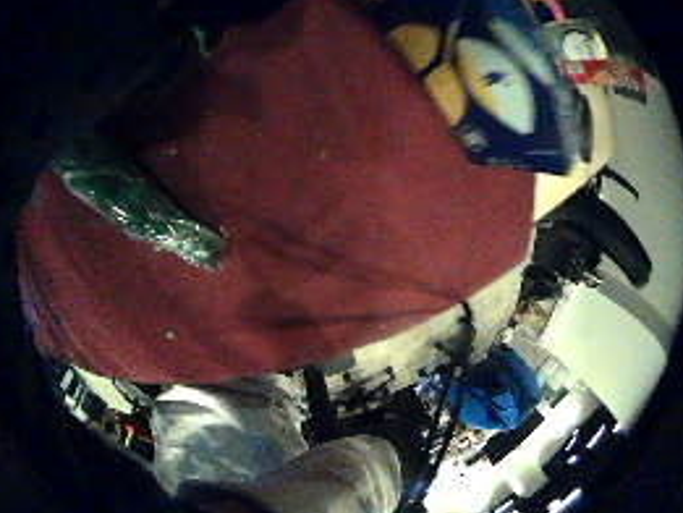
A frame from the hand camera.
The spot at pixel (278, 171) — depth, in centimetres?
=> 9.8 centimetres.
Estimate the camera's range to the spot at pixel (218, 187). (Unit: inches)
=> 3.7 inches.
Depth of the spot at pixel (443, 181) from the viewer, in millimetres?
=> 127 millimetres.
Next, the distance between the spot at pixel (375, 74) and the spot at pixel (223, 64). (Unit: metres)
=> 0.082 metres.
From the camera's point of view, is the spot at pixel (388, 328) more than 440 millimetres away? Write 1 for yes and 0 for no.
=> 0
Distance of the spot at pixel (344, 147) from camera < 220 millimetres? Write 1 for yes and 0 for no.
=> 1
